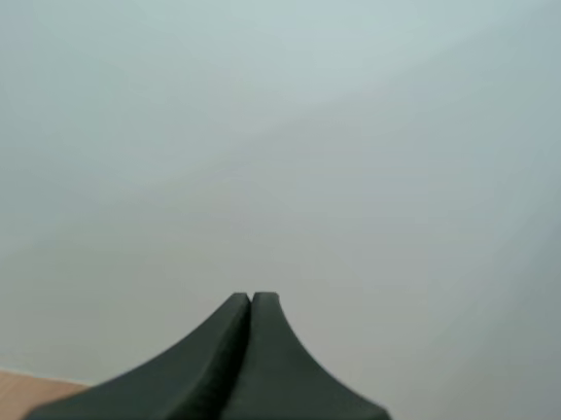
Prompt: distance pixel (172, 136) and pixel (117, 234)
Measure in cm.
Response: 11.4 cm

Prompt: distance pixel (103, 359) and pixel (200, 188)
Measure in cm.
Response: 20.8 cm

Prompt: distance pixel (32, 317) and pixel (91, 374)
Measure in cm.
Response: 8.4 cm

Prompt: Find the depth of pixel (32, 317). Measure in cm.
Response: 42.1 cm

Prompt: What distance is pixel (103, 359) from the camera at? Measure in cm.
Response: 42.8 cm

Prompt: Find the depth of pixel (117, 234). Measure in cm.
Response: 41.2 cm

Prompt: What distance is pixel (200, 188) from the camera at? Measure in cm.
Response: 40.7 cm

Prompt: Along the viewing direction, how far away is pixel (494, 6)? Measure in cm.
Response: 38.9 cm

